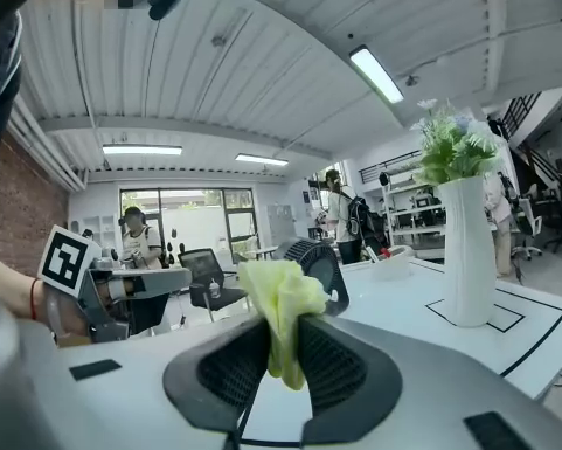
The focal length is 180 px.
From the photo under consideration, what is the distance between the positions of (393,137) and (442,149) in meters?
4.12

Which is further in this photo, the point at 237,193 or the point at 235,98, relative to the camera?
the point at 237,193

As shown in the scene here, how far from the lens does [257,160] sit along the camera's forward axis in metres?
3.32

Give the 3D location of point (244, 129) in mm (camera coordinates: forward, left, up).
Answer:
(2821, 635, 1667)

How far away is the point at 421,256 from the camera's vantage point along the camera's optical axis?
8.905 feet

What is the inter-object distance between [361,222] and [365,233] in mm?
117

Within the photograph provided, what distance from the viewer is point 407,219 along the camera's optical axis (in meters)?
3.49

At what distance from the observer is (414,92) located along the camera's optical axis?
2070mm

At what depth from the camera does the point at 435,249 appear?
108.64 inches

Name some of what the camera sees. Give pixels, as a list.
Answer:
- yellow cloth (278, 299)

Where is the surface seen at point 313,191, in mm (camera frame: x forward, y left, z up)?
(5644, -1069, 1110)

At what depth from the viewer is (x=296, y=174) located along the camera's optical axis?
5175 mm

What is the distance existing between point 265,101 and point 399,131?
284.3 centimetres

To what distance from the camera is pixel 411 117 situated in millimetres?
2755

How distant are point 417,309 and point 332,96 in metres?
2.90

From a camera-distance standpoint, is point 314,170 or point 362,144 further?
point 314,170

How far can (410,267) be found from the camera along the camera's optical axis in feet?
1.85

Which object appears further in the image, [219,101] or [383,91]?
[219,101]
